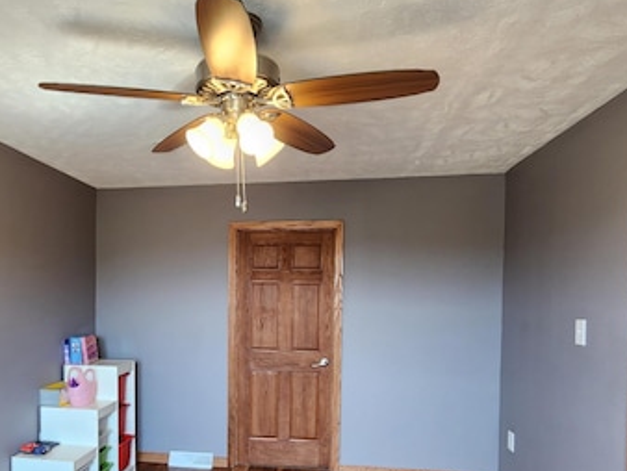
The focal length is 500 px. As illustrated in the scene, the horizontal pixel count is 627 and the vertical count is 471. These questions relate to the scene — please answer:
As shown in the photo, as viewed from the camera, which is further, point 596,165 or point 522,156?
point 522,156

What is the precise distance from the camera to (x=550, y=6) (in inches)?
73.1

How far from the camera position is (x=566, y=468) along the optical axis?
2.80 metres

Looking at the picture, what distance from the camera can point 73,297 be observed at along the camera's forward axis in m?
3.62

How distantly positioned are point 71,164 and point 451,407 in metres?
3.34

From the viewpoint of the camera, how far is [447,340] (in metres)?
3.99

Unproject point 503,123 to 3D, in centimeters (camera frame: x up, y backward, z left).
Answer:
(55, -299, -95)

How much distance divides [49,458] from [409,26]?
291cm

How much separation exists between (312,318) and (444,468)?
1.53m

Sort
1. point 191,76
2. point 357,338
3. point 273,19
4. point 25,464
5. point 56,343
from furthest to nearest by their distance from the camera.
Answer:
point 357,338, point 56,343, point 25,464, point 191,76, point 273,19

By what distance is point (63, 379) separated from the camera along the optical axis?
10.9 ft

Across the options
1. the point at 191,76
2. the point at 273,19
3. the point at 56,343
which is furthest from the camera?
the point at 56,343

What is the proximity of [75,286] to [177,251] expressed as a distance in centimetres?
88

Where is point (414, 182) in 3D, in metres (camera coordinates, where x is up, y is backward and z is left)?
(0.36, -4.16, -0.73)

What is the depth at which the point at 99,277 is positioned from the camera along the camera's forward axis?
4.05 metres

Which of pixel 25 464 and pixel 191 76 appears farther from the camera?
pixel 25 464

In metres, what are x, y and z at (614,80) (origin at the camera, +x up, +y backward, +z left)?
(0.61, -2.49, -1.21)

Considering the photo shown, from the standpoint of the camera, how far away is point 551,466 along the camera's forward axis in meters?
2.98

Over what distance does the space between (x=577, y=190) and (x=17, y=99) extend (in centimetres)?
285

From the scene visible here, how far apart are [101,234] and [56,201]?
27.6 inches

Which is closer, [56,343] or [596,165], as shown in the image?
[596,165]

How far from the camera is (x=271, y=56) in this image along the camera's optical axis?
2.02 meters

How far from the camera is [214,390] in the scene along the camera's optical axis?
3.95 m
